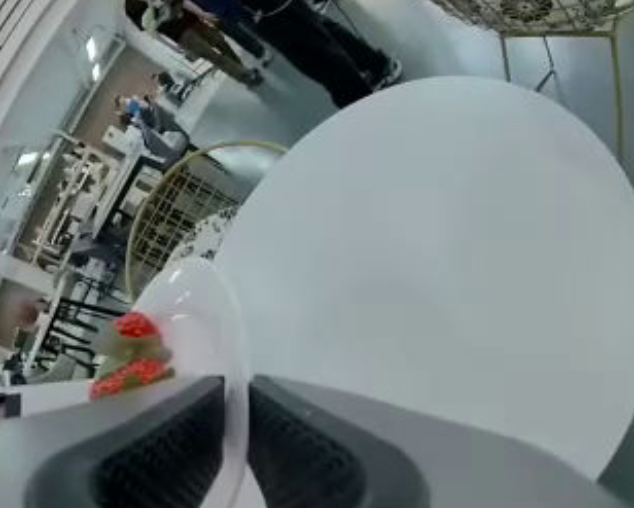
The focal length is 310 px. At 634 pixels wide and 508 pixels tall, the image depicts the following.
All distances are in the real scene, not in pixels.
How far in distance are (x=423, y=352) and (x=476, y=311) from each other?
0.046 meters

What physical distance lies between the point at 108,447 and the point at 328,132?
0.421 meters

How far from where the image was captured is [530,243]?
20.0 centimetres

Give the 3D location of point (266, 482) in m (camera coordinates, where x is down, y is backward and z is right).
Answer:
(0.080, -0.095, -0.014)

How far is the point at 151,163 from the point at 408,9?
1.759 m

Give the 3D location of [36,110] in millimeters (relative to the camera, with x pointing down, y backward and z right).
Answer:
(-2067, -2974, -3885)

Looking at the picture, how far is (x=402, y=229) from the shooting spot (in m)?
0.277

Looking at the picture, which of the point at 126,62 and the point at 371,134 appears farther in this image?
the point at 126,62

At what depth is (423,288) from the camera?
9.54 inches

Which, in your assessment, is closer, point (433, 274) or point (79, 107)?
point (433, 274)

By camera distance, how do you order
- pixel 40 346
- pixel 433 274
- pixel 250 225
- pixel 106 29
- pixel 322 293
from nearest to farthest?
1. pixel 433 274
2. pixel 322 293
3. pixel 250 225
4. pixel 40 346
5. pixel 106 29

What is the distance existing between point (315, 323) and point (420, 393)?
119 millimetres

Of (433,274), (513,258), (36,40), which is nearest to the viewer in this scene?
(513,258)

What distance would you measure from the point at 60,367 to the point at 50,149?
3795 mm

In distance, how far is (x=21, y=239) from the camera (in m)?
3.181

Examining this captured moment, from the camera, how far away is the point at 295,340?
30.6 centimetres

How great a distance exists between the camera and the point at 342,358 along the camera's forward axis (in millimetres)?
262

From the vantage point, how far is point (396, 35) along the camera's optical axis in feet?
4.943

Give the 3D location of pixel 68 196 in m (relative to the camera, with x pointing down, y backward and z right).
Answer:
(-0.765, -3.291, -3.314)

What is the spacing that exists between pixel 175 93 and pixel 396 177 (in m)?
5.422

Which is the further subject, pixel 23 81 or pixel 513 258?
pixel 23 81

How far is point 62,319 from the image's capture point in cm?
194.8

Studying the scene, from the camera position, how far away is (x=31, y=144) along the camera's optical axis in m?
3.096
